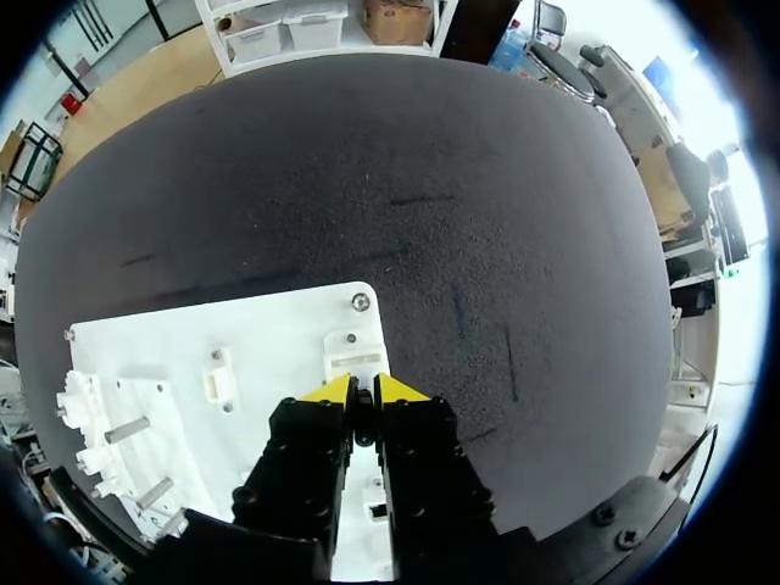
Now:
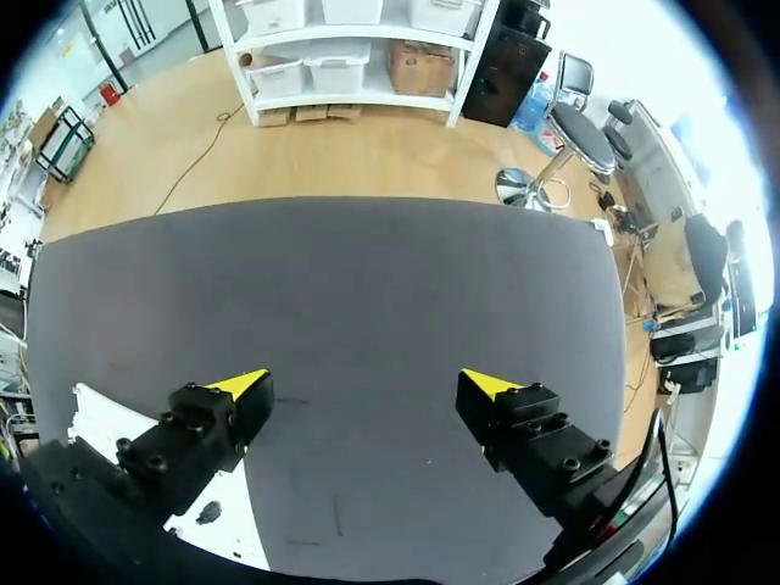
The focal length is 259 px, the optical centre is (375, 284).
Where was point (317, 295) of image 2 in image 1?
[423, 106]
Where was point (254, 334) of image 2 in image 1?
[363, 137]
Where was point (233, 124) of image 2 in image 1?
hidden
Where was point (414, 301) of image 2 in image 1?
[504, 119]
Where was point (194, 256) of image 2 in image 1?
[262, 94]
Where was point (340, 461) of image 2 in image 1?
[497, 268]
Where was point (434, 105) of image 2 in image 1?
[413, 52]
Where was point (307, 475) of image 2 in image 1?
[464, 302]
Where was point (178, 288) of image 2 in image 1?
[241, 122]
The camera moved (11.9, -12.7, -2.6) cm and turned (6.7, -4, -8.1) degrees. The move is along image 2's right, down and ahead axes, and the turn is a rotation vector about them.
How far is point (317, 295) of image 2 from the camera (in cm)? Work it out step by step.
Same point in image 1: (423, 106)
Lens distortion: too large to triangulate
Estimated depth ≈ 21.0 cm
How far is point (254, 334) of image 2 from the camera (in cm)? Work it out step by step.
Same point in image 1: (363, 137)
Lens distortion: too large to triangulate
Estimated depth ≈ 19.8 cm
